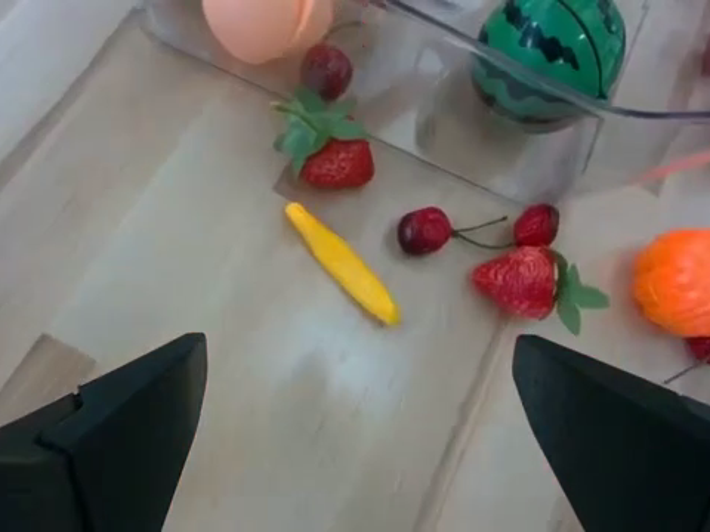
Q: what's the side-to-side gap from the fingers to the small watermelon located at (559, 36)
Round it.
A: For the fingers to line up with the small watermelon located at (559, 36), the hand should shift 8 cm right.
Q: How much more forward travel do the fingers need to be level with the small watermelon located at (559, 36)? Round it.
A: In the pointing direction, the distance still to close between the jaws and the small watermelon located at (559, 36) is 11 cm.
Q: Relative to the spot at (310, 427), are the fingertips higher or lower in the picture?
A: In the picture, the fingertips appear higher than the spot at (310, 427).
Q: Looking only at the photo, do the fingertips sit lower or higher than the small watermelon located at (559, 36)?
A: The fingertips are lower in the photo.
